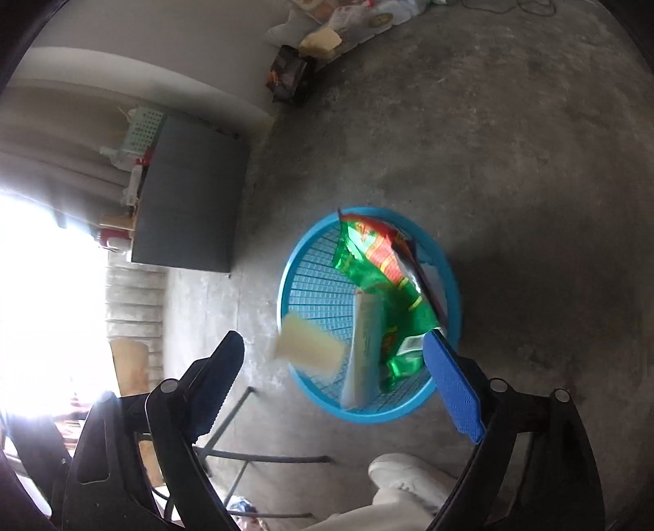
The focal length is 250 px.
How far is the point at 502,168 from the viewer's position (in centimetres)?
35.3

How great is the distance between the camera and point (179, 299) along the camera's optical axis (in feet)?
4.657

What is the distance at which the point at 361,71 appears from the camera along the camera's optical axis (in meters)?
0.595

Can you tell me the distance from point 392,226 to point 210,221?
0.808 metres

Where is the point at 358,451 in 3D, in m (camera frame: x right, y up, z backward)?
(0.058, -0.433, -0.479)

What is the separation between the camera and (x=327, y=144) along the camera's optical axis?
649 mm

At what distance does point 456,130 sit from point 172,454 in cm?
57.5

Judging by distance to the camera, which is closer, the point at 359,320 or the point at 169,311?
the point at 359,320

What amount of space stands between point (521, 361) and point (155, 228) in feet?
3.376

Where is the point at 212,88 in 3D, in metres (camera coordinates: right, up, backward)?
(-0.440, 0.653, -0.659)

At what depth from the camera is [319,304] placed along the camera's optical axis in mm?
396

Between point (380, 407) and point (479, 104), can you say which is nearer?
point (380, 407)

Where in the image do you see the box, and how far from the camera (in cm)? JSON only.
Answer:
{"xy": [364, 347], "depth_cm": 26.7}

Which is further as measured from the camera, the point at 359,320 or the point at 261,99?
the point at 261,99

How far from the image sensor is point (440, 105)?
1.431 ft

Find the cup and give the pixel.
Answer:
[309, 347]

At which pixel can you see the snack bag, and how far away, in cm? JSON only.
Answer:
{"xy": [380, 270], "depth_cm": 29.1}

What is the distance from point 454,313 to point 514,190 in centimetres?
30.3

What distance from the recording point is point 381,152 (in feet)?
1.739

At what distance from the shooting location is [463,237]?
401 millimetres
